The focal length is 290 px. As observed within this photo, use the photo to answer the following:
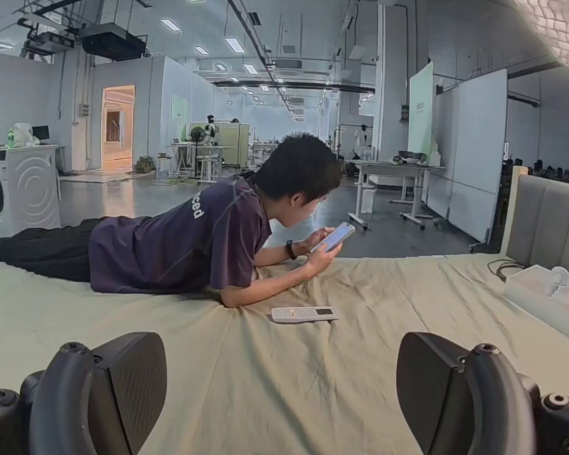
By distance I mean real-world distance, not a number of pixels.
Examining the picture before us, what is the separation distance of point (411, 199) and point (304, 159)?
4679 mm

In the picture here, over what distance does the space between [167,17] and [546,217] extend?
806.0 cm

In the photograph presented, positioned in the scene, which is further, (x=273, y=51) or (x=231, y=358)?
(x=273, y=51)

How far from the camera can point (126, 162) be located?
678.0cm

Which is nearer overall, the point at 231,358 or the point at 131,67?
the point at 231,358

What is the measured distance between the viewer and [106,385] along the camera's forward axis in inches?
2.74

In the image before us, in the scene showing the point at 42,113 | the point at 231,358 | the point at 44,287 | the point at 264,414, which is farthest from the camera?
the point at 42,113

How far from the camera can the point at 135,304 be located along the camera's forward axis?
26.07 inches

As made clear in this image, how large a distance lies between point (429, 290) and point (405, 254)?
1.748 metres

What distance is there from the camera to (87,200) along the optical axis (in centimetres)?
404.1

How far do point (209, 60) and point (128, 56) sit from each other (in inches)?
86.58

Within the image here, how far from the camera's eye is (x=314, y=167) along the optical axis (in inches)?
29.38

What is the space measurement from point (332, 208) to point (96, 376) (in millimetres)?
4146

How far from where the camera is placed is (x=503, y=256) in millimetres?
1043

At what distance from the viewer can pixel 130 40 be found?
209.51 inches

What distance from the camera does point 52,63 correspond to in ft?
16.915

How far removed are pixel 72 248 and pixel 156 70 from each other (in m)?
7.162

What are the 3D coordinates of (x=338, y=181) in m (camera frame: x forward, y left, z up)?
(0.798, -0.151, 0.125)

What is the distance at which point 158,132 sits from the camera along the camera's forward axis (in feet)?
21.393

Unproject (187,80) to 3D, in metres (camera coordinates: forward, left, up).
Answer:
(6.874, 2.593, 3.861)

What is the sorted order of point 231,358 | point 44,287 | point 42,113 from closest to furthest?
point 231,358, point 44,287, point 42,113

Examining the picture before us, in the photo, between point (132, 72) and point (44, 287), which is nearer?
point (44, 287)

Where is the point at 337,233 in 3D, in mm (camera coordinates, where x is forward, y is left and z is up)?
(909, -165, -20)
